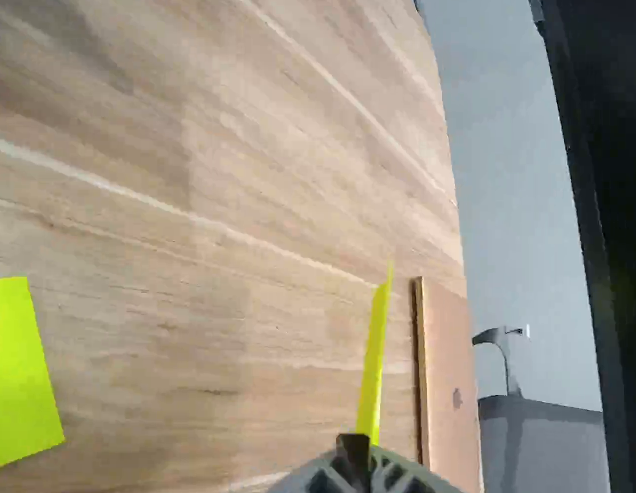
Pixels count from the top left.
Question: What's the range from the camera to the spot at (85, 401)? I need it in meters. Number only.
Answer: 0.227

Question: Depth ordering question: the spot at (183, 139) in front of the spot at (518, 165) relative to the camera? Reply YES or NO.
Answer: YES

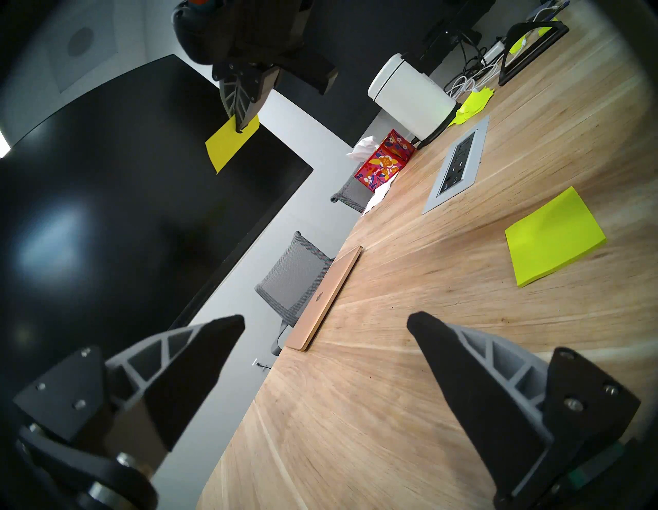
Question: What's the range from the camera to the spot at (284, 388)? I need it in meters. Number only.
Answer: 0.504

Question: Depth ordering question: the spot at (374, 462) in front of the spot at (416, 257) relative to the camera? Reply YES or NO.
Answer: YES

